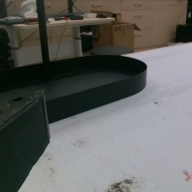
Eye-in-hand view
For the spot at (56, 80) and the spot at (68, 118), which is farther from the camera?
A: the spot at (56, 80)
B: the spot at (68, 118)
A
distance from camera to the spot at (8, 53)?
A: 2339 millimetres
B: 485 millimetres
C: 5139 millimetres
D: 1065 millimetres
A
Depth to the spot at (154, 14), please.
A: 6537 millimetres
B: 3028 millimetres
B
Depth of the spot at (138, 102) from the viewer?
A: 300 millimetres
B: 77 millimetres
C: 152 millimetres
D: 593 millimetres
A
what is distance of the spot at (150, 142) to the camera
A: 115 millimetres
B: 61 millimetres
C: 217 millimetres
C
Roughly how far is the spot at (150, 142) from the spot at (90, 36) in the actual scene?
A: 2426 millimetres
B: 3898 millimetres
A
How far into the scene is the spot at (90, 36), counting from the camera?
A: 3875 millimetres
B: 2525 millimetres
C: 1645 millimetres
B
